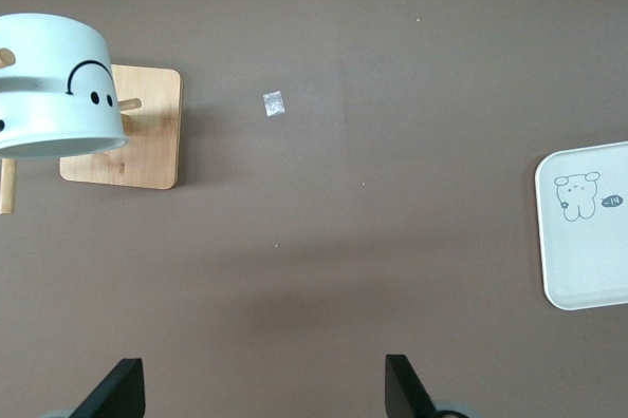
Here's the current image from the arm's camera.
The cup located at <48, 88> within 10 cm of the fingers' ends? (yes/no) no
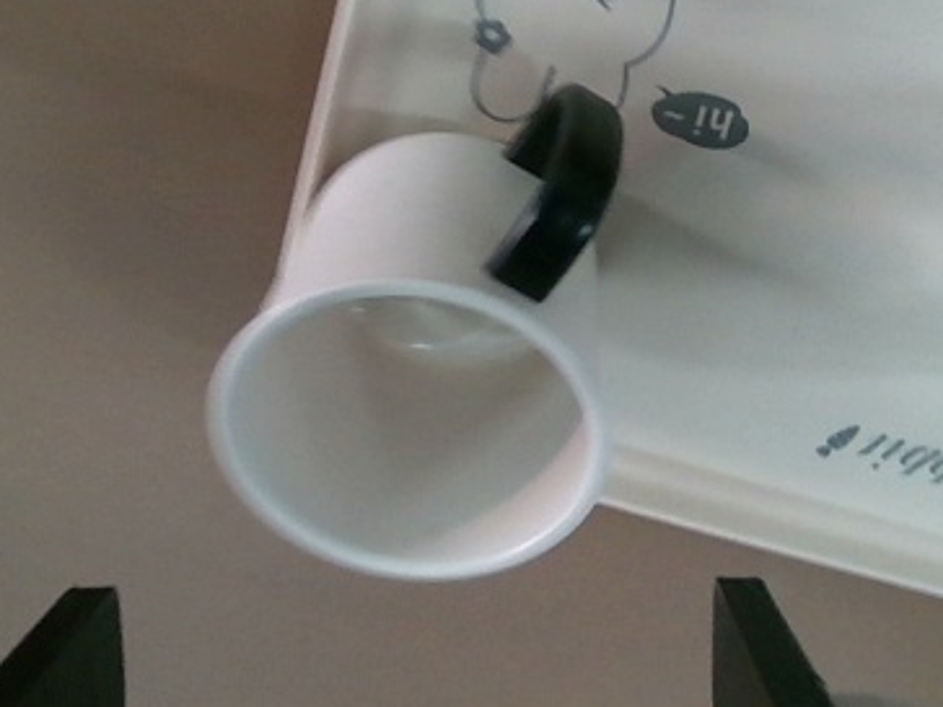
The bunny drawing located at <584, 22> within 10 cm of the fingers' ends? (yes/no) no
